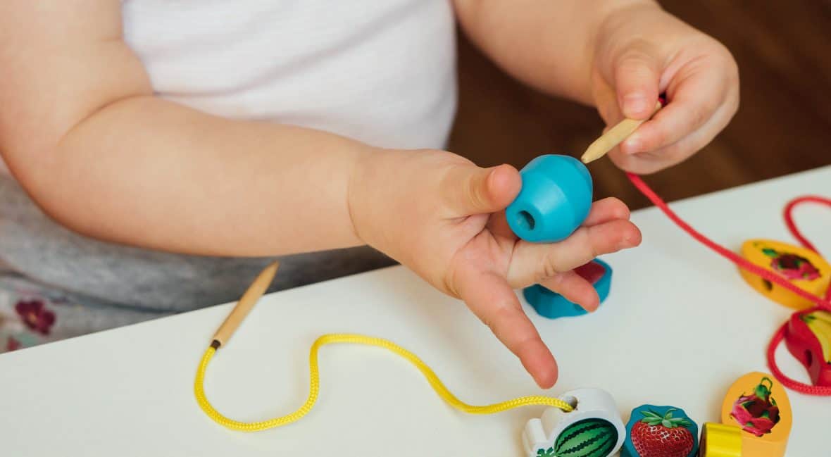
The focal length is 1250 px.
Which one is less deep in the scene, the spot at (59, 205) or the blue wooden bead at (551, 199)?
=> the blue wooden bead at (551, 199)
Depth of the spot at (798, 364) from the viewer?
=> 0.45 m
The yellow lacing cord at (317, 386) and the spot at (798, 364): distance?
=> 0.17 m
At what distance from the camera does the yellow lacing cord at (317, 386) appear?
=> 0.43 m
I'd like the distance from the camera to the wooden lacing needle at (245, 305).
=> 0.46 m
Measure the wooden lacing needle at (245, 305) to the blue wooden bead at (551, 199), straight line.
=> 0.12 m
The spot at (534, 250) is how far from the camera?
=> 0.43 m
